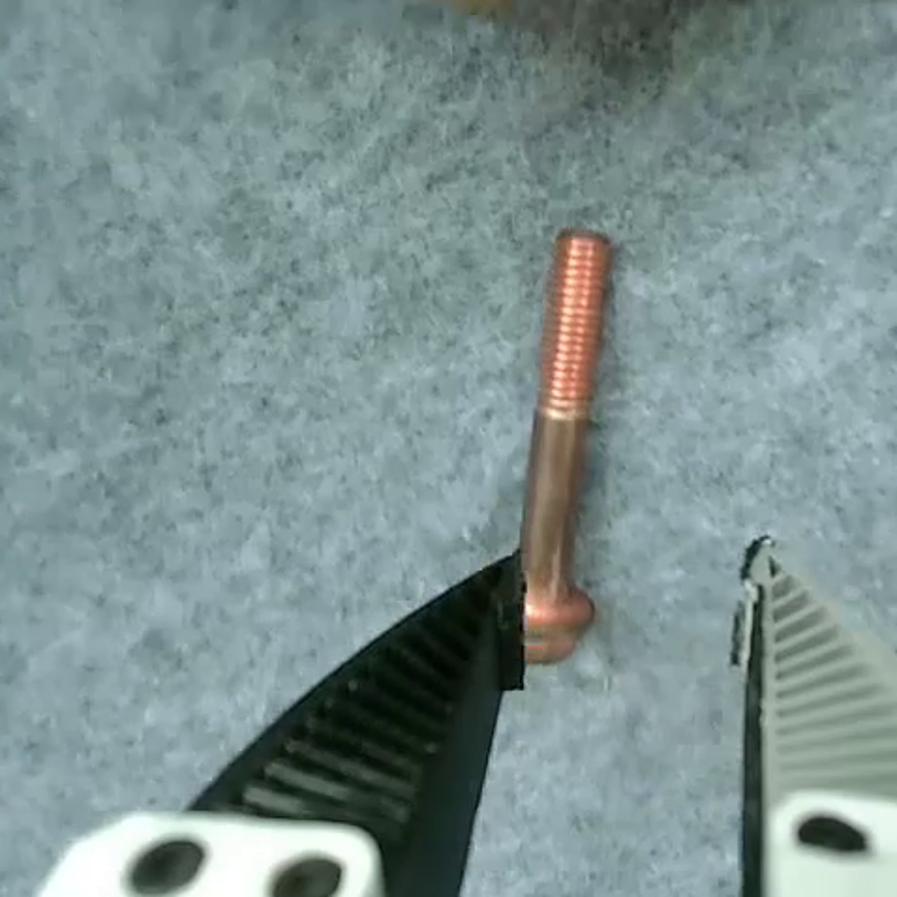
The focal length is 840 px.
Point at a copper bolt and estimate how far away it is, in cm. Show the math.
Position in the image: (560, 441)
Edges: (552, 660), (575, 231)
Span in the image = sqrt((575 - 552)^2 + (660 - 231)^2) = 430 px
Physical span ≈ 7.5 cm
Distance from the camera = focal length * physical span / span in the image = 840 * 7.5 / 430 = 14.7 cm
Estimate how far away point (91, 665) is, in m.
0.178
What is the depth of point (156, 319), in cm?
15.1
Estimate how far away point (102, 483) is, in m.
0.163
